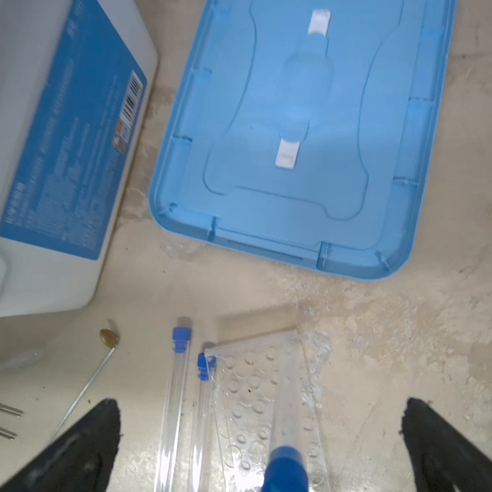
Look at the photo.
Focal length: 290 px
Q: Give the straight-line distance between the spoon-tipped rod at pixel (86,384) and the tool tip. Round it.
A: Approx. 25 centimetres
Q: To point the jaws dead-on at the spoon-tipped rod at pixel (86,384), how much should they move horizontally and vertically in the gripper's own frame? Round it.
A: 16 centimetres left / 14 centimetres down
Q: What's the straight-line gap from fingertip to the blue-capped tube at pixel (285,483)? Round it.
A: Approx. 2 centimetres
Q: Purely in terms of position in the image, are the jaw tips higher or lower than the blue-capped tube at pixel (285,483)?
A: Higher
